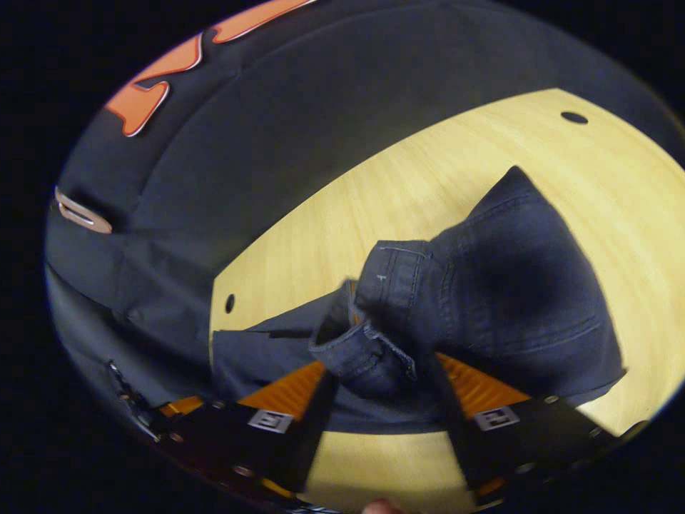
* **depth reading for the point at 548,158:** 181mm.
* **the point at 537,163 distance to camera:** 191mm.
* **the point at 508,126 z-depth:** 242mm.
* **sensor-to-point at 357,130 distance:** 326mm.
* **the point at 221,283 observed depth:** 585mm.
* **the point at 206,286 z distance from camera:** 619mm.
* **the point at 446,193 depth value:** 263mm.
